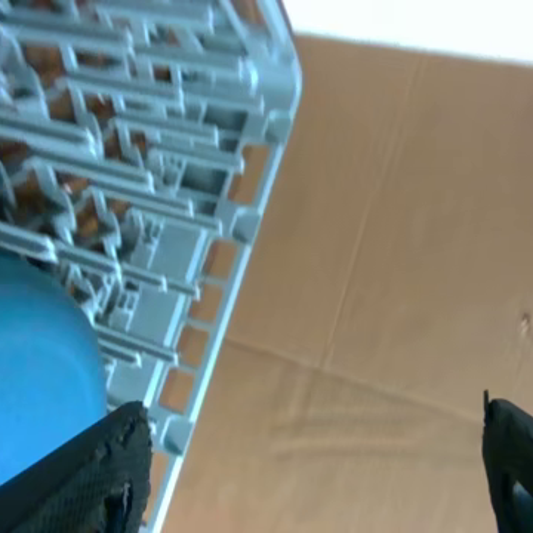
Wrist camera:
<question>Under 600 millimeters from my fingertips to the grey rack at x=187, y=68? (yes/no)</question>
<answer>yes</answer>
